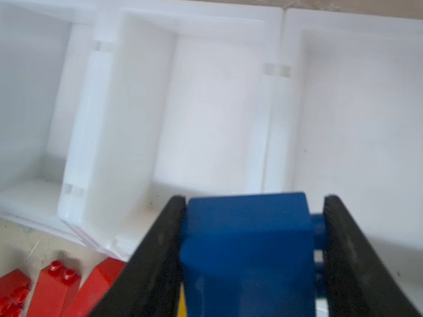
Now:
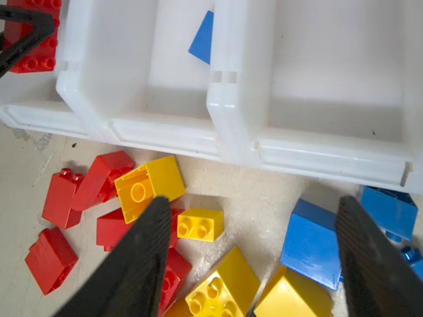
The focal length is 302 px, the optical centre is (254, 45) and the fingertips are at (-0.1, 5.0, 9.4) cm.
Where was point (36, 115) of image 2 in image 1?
[25, 213]
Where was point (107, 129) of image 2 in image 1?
[109, 249]
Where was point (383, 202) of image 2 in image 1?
out of view
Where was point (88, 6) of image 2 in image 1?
[98, 124]
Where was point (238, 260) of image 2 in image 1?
out of view
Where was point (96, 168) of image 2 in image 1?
[94, 281]
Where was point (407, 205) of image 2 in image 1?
out of view
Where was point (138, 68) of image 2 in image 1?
[143, 166]
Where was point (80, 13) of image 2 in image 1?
[88, 133]
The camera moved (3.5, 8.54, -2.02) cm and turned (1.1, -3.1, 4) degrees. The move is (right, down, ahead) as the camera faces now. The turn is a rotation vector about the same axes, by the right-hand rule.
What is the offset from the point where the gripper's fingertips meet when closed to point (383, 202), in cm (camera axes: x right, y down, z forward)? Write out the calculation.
Same point in image 1: out of view, so can't triangulate
Depth ≈ 18.7 cm
Right of the camera ≈ 8.0 cm
Down from the camera ≈ 9.2 cm
Offset = (right, down, depth) − fingertips = (8.0, 9.2, 18.7) − (-0.1, 5.0, 9.4) = (8.1, 4.2, 9.3) cm
Between the fingers? no
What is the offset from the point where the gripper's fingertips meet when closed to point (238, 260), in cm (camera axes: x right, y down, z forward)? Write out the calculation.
Same point in image 1: out of view, so can't triangulate
Depth ≈ 23.1 cm
Right of the camera ≈ -1.3 cm
Down from the camera ≈ 15.5 cm
Offset = (right, down, depth) − fingertips = (-1.3, 15.5, 23.1) − (-0.1, 5.0, 9.4) = (-1.2, 10.5, 13.7) cm
Between the fingers? no
